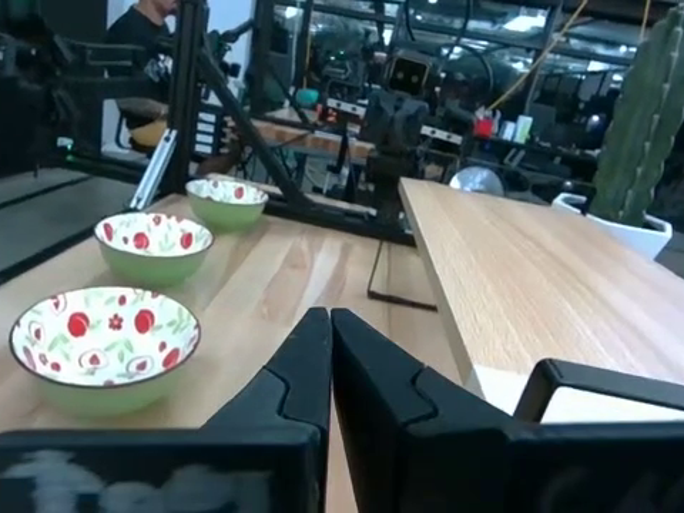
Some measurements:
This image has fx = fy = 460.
Is point [677, 213] nearer the camera than point [131, 344] is? Write 1 for yes and 0 for no. -> 0
Report the depth value at point [207, 49]. -> 0.704 m
Determine whether point [663, 371] is positioned farther from the camera than point [281, 331]. Write 1 for yes and 0 for no. -> 0
Between point [415, 267] and point [602, 221], which is further from where the shot was taken? -> point [415, 267]
How much is the distance from point [281, 331] to point [663, 371]? -> 0.308 m
